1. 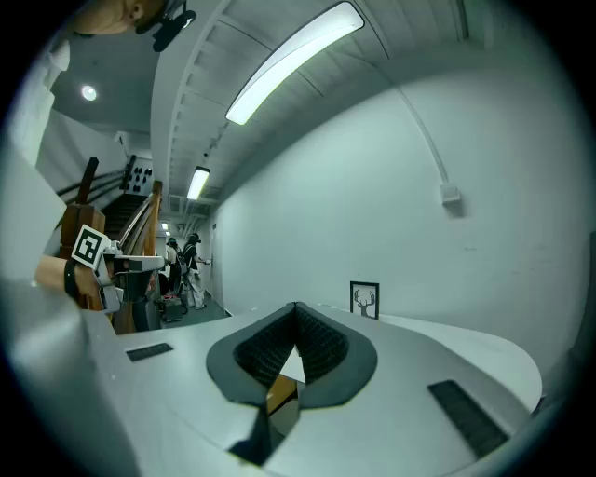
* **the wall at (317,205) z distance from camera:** 1.01 metres
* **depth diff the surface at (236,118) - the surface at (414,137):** 0.37 metres
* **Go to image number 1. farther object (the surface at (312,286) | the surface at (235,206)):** The surface at (235,206)
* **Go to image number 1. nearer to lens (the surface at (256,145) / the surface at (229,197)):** The surface at (256,145)
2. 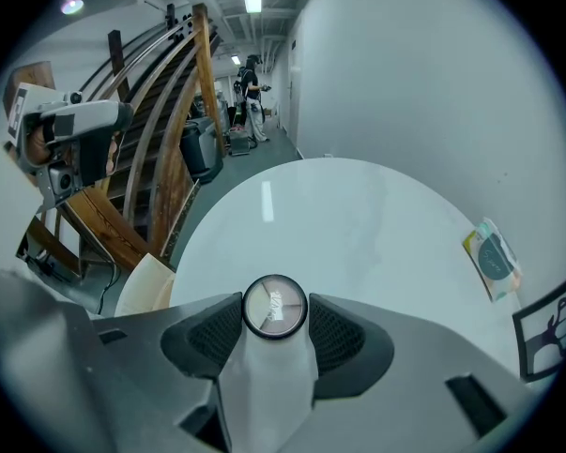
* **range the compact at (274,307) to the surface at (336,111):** 1.24 metres
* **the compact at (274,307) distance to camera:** 0.10 metres
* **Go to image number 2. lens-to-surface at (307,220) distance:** 0.18 metres
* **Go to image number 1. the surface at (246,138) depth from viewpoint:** 1.54 metres
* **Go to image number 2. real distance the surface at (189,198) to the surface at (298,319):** 1.55 metres
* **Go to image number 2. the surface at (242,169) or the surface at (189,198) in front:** The surface at (189,198)
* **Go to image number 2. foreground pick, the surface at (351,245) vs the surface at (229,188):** The surface at (351,245)
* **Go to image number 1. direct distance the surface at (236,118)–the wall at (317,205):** 1.01 metres
